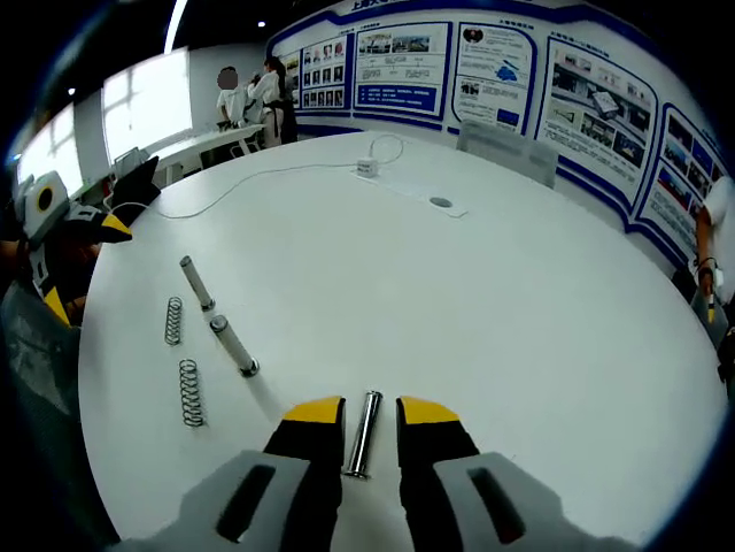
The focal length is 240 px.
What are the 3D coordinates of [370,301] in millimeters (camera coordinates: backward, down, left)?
(-215, 15, 1)

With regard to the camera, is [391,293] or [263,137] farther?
[263,137]

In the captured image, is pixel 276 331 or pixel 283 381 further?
pixel 276 331

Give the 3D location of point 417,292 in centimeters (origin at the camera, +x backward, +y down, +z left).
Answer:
(-22.6, 0.7, -4.3)

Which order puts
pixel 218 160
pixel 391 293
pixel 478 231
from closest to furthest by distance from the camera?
pixel 391 293, pixel 478 231, pixel 218 160

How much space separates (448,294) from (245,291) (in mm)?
198

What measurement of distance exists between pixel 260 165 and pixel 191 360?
1.876ft

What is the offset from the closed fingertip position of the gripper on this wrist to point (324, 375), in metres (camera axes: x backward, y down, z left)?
(-0.036, 0.002, 0.037)

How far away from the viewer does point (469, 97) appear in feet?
4.670

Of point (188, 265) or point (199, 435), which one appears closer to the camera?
point (199, 435)

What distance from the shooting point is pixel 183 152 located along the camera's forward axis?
130.0 centimetres

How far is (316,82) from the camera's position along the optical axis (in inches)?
92.67

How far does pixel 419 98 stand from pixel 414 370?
2399 millimetres

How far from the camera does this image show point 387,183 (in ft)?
1.431

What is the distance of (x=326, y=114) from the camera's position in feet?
8.486

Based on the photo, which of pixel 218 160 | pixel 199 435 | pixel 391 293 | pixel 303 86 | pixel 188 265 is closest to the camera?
pixel 199 435

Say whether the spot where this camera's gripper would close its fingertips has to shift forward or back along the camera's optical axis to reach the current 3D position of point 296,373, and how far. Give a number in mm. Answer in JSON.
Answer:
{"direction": "forward", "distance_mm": 35}

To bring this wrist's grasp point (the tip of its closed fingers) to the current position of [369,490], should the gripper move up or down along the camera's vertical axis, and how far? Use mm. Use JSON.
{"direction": "down", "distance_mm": 58}

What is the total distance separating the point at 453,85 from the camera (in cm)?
144.3

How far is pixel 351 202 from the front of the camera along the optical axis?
36.2cm

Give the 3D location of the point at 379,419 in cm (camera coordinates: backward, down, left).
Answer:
(-14.0, 8.6, -0.5)

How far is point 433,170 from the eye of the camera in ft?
1.751

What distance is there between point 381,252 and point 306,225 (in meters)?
0.112

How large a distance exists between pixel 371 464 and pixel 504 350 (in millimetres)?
140

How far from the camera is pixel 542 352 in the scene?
0.177 meters

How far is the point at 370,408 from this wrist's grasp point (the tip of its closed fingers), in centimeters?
1.9

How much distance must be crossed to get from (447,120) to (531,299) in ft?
6.978
